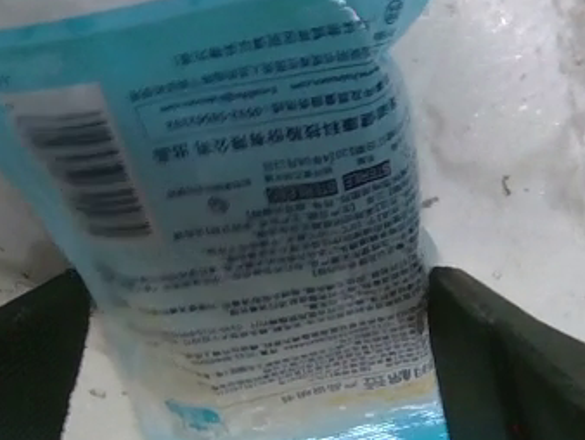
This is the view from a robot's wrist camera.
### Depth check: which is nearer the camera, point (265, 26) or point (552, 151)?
point (265, 26)

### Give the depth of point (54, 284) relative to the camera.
13.0 cm

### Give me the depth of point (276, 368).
14.7 cm

